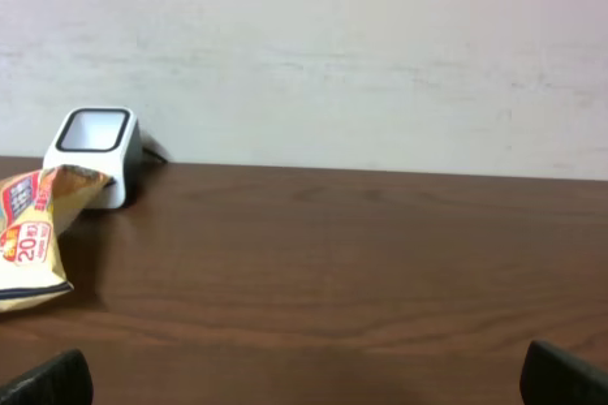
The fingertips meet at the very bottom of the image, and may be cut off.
Measured from the fingertips, the yellow snack bag at (4, 275) is 29.7 centimeters away.
